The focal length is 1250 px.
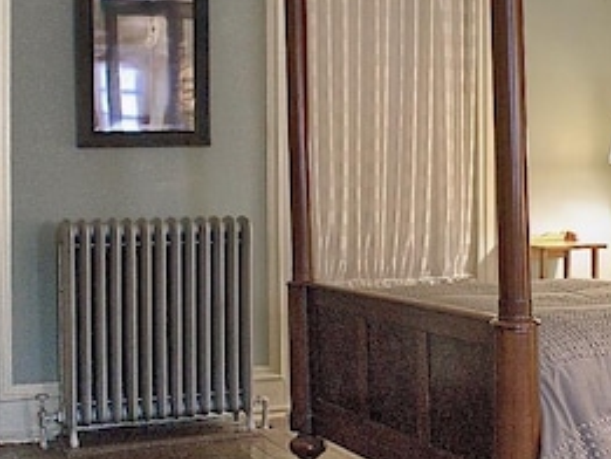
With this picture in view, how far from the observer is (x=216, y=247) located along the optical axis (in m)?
5.35

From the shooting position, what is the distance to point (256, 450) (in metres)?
5.04

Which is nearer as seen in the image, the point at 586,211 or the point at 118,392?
the point at 118,392

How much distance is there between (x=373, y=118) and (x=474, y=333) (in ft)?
8.06

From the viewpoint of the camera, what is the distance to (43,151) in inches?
211

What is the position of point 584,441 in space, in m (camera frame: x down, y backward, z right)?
(0.57, -3.33, 0.75)

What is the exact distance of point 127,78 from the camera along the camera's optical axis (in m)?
5.43

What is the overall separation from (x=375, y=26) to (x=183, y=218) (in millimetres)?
1291

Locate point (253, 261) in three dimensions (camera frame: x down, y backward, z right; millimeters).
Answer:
(142, -5663, -228)

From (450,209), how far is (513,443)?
2789 mm

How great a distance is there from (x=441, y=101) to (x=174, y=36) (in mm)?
1318

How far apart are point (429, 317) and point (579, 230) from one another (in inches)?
113

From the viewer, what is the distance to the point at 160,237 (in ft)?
17.2

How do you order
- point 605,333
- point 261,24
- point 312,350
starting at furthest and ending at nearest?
1. point 261,24
2. point 312,350
3. point 605,333

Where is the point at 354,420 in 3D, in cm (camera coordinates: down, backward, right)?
(65, -427, 17)

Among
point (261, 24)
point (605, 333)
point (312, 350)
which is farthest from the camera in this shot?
point (261, 24)

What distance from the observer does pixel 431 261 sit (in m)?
5.94

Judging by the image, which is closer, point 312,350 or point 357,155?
point 312,350

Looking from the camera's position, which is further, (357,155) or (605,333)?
(357,155)

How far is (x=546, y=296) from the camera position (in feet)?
14.3

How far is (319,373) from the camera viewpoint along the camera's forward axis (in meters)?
4.58

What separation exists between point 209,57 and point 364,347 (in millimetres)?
1869

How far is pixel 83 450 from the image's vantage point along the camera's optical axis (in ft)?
16.8
